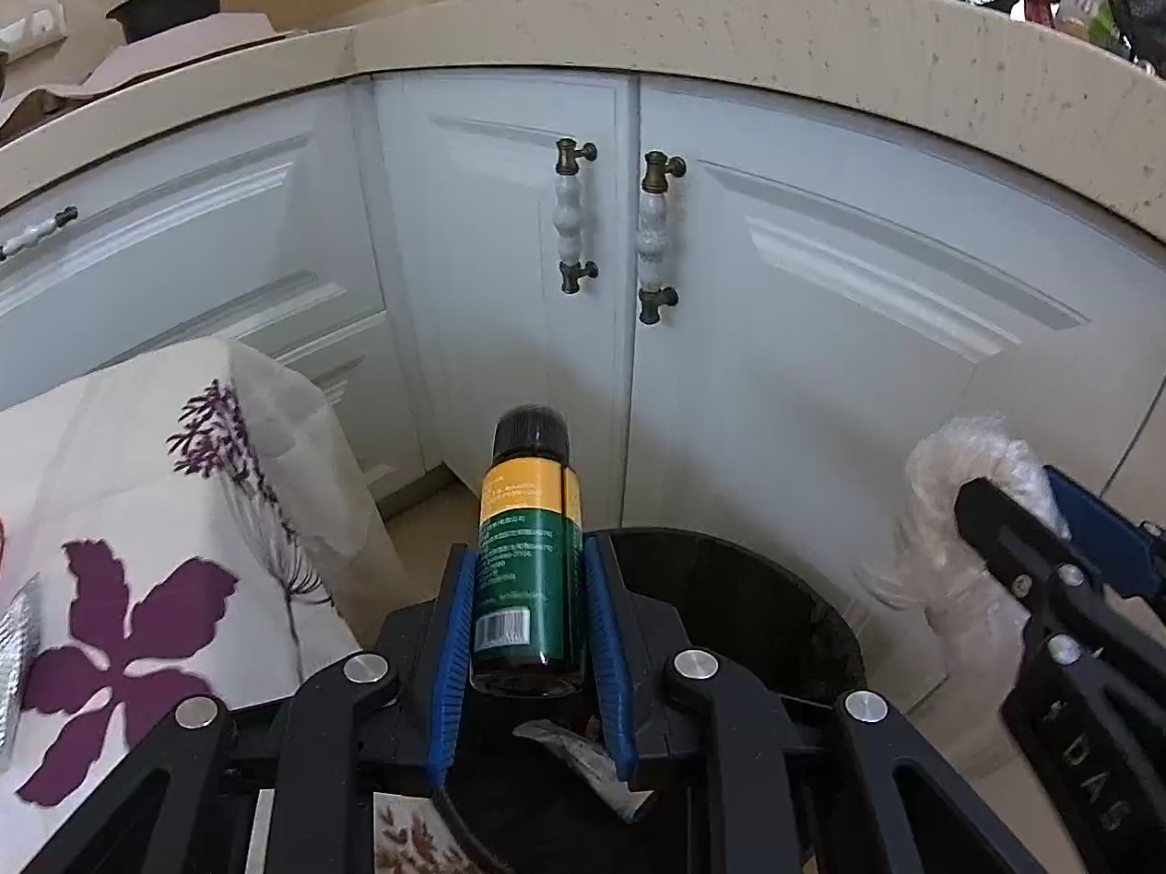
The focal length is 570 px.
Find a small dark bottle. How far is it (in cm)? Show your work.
Location: (526, 548)
Opposite edges: (477, 550), (582, 553)
Apparent span = sqrt((582 - 477)**2 + (553 - 550)**2) = 105 px
Physical span ~ 2.2 cm
Distance = focal length * physical span / apparent span = 570 * 2.2 / 105 = 11.9 cm
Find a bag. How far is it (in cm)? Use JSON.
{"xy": [955, 464], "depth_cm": 12.1}
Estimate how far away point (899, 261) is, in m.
0.23
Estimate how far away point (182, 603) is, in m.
0.16
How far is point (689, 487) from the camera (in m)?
0.46
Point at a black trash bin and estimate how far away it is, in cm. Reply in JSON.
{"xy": [789, 612], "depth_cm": 34.7}
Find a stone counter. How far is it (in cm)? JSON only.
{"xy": [798, 40], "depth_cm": 19.0}
